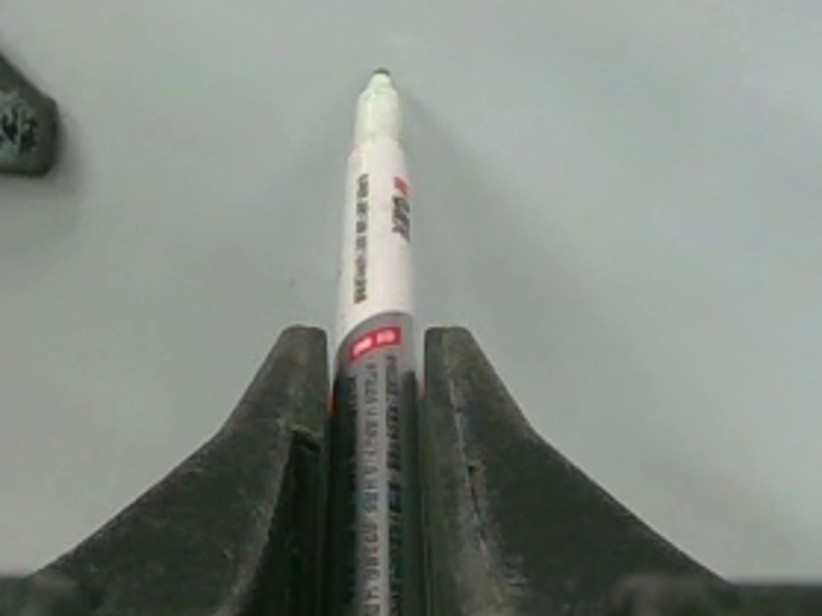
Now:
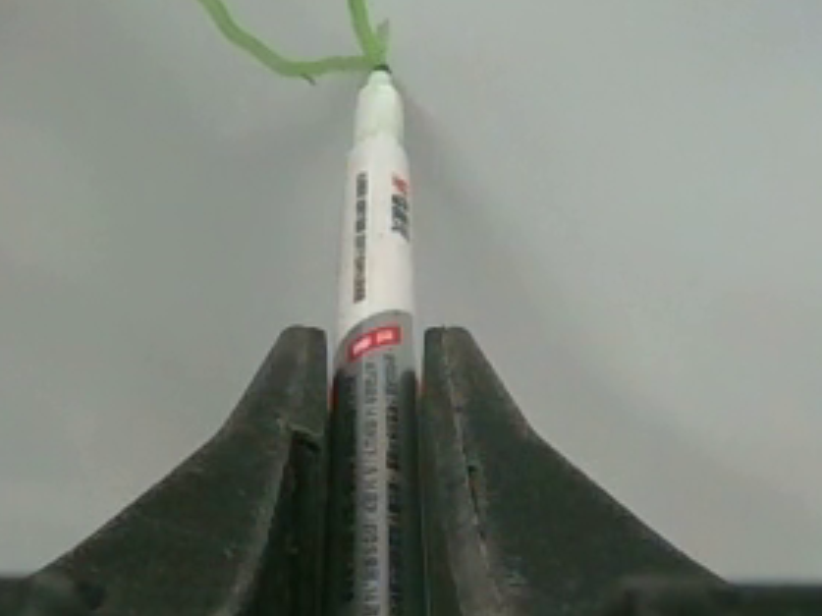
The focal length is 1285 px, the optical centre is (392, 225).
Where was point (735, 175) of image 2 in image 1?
[683, 457]
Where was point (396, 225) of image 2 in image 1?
moved
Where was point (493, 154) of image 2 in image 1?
hidden
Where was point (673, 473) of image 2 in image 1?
out of view
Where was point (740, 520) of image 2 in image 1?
out of view
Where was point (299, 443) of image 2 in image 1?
on the gripper
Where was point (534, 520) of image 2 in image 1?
on the gripper
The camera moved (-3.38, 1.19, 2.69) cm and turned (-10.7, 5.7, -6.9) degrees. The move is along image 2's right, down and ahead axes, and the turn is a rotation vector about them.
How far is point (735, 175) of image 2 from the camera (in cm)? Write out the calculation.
Match in image 1: (683, 457)
Lens distortion: small
Corrected for the turn = (683, 457) rotated by (10.7, -5.7, 6.9) degrees = (533, 238)
Shift in x = 533 - 735 = -202 px
Pixels from centre = 533 - 392 = 141 px
Depth = (focal length * move right - pixels from centre * move ahead) / shift = (1285 * (-3.38) - 141 * 2.69) / (-202) = (-4343.3 - 379.29) / (-202) = -4722.59 / (-202) = 23.4 cm
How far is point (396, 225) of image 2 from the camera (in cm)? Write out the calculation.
Match in image 1: it moved, so can't triangulate
Depth by eye ~ 17.5 cm
